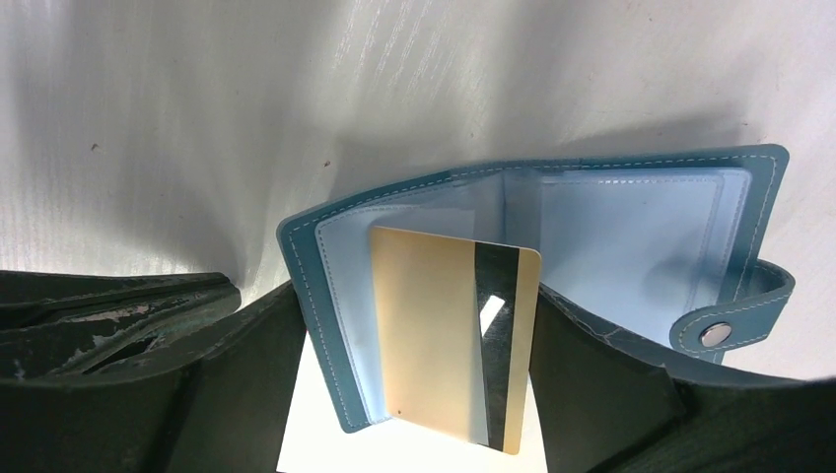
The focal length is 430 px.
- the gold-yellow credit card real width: 4.7 centimetres.
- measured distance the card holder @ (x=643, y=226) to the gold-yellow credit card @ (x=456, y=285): 6.8 centimetres.
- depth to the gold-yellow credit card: 12.4 centimetres.
